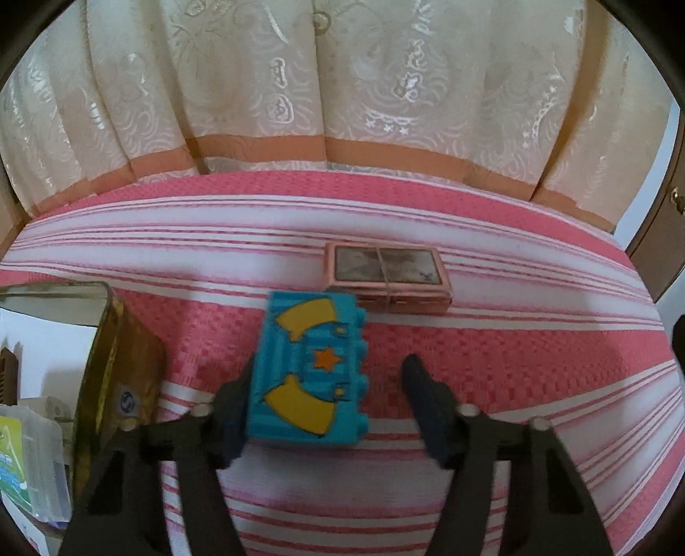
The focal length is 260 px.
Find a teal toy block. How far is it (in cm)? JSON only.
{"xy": [310, 367], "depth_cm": 9.8}
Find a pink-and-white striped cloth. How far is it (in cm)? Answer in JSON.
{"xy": [513, 350], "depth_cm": 14.7}
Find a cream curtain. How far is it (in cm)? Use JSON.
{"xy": [342, 86], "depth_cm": 19.1}
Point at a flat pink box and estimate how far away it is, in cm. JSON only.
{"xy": [387, 273], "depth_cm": 15.6}
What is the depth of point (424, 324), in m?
0.155
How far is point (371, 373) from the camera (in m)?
0.133
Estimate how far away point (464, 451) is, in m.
0.061
